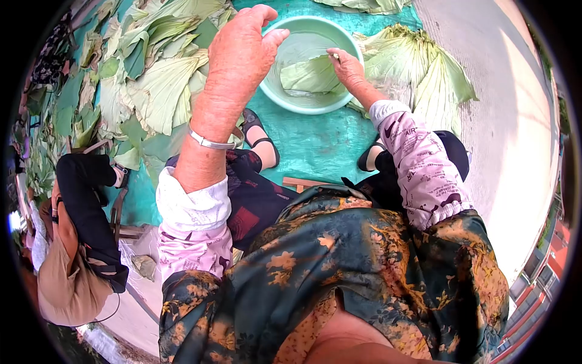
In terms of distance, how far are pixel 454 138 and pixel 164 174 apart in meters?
0.466

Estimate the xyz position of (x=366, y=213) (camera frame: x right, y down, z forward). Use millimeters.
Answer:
(104, 45, 241)

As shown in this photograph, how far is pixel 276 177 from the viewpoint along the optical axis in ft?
2.220

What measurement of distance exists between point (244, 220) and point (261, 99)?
0.449 m

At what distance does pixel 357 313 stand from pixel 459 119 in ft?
3.508

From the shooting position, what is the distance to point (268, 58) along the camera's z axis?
0.494ft

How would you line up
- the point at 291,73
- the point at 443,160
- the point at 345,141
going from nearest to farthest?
the point at 443,160
the point at 291,73
the point at 345,141

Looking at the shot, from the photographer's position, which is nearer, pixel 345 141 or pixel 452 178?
pixel 452 178

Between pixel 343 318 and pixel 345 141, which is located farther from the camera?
pixel 345 141

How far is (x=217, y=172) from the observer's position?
198mm

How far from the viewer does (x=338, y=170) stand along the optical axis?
26.93 inches

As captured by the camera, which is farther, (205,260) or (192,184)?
(205,260)

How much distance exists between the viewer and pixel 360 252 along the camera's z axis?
0.211 m

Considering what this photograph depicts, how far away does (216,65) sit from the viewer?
13.7 centimetres

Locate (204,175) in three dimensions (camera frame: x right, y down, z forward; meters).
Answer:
(-0.093, -0.005, 0.182)

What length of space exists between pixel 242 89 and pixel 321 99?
483 mm

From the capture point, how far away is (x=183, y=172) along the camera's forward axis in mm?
175

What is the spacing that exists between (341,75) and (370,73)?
0.238 metres

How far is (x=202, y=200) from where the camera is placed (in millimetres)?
186

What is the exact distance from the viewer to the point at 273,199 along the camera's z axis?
377 millimetres

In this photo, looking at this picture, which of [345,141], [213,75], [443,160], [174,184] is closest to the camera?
[213,75]

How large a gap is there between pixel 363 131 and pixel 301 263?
1.950 feet

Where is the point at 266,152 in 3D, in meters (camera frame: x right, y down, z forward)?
(-0.079, -0.090, 0.574)
